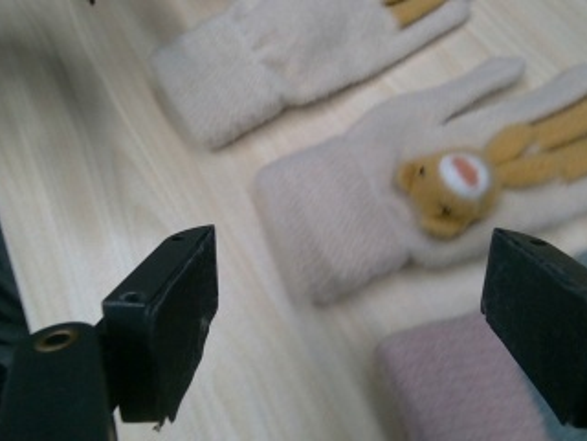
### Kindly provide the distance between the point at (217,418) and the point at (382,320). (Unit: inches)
Approximately 3 inches

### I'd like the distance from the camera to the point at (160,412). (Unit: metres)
Approximately 0.07 metres

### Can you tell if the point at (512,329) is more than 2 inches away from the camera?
Yes

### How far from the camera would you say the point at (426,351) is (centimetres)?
Approximately 15 centimetres

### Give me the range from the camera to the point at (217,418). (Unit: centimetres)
Approximately 17 centimetres

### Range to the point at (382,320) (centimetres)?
Approximately 18 centimetres

